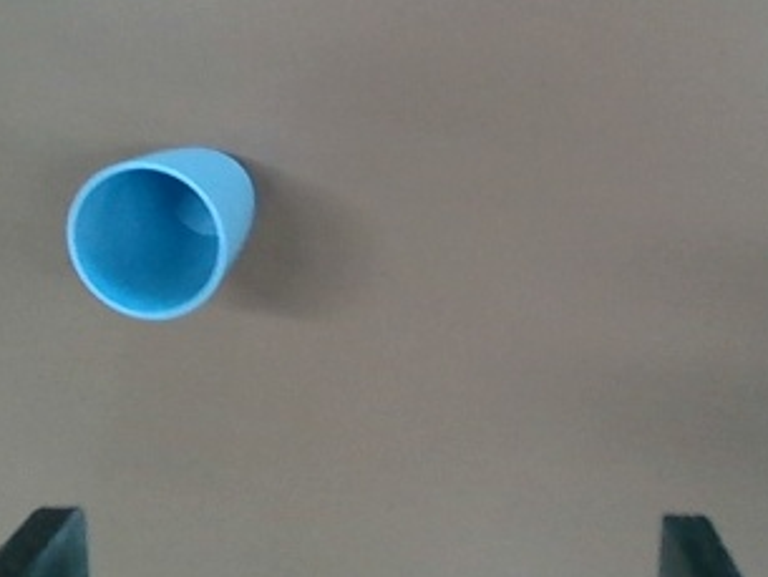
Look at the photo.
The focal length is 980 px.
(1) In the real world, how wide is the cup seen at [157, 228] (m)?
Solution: 0.087m
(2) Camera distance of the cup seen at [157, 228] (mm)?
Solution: 549mm
